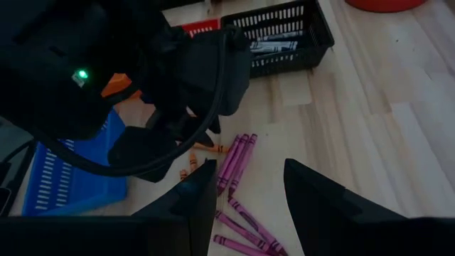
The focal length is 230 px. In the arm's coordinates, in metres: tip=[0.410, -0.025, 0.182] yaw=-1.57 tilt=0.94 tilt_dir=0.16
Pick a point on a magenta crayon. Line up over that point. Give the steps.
Magenta crayon: at (258, 227)
Going straight down, the gripper lands at: (272, 229)
Offset right in the image ≈ -0.015 m
Offset up in the image ≈ 0.003 m
Image right, in the arm's axes = (cos(yaw), sin(yaw)) = (cos(-1.57), sin(-1.57)) = (0.001, -1.000)
Image up, in the arm's axes = (-sin(yaw), cos(yaw)) = (1.000, 0.001)
Move = offset right × image right + offset up × image up = -0.015 × (0.001, -1.000) + 0.003 × (1.000, 0.001) = (0.003, 0.015) m
Target = tip + move = (0.410, -0.025) + (0.003, 0.015) = (0.413, -0.010) m
Distance to move = √(0.003² + 0.015²) = 0.015 m
Lined up before the move (within 0.02 m)? 0.015 < 0.02, so yes
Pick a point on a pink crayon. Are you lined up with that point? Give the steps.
Pink crayon: at (242, 163)
Going straight down, the gripper lands at: (272, 229)
Offset right in the image ≈ -0.031 m
Offset up in the image ≈ 0.081 m
Image right, in the arm's axes = (cos(yaw), sin(yaw)) = (cos(-1.57), sin(-1.57)) = (0.001, -1.000)
Image up, in the arm's axes = (-sin(yaw), cos(yaw)) = (1.000, 0.001)
Move = offset right × image right + offset up × image up = -0.031 × (0.001, -1.000) + 0.081 × (1.000, 0.001) = (0.081, 0.031) m
Target = tip + move = (0.410, -0.025) + (0.081, 0.031) = (0.491, 0.006) m
Distance to move = √(0.081² + 0.031²) = 0.087 m
Lined up (within 0.02 m)? 0.087 ≥ 0.02, so no
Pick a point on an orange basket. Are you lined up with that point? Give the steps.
Orange basket: at (121, 82)
Going straight down, the gripper lands at: (272, 229)
Offset right in the image ≈ -0.215 m
Offset up in the image ≈ 0.213 m
Image right, in the arm's axes = (cos(yaw), sin(yaw)) = (cos(-1.57), sin(-1.57)) = (0.001, -1.000)
Image up, in the arm's axes = (-sin(yaw), cos(yaw)) = (1.000, 0.001)
Move = offset right × image right + offset up × image up = -0.215 × (0.001, -1.000) + 0.213 × (1.000, 0.001) = (0.213, 0.215) m
Target = tip + move = (0.410, -0.025) + (0.213, 0.215) = (0.623, 0.190) m
Distance to move = √(0.213² + 0.215²) = 0.303 m
Lined up (within 0.02 m)? 0.303 ≥ 0.02, so no
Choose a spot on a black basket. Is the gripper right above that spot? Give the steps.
Black basket: at (297, 15)
Going straight down, the gripper lands at: (272, 229)
Offset right in the image ≈ 0.072 m
Offset up in the image ≈ 0.318 m
Image right, in the arm's axes = (cos(yaw), sin(yaw)) = (cos(-1.57), sin(-1.57)) = (0.001, -1.000)
Image up, in the arm's axes = (-sin(yaw), cos(yaw)) = (1.000, 0.001)
Move = offset right × image right + offset up × image up = 0.072 × (0.001, -1.000) + 0.318 × (1.000, 0.001) = (0.318, -0.072) m
Target = tip + move = (0.410, -0.025) + (0.318, -0.072) = (0.728, -0.097) m
Distance to move = √(0.318² + (-0.072)²) = 0.326 m
Lined up (within 0.02 m)? 0.326 ≥ 0.02, so no
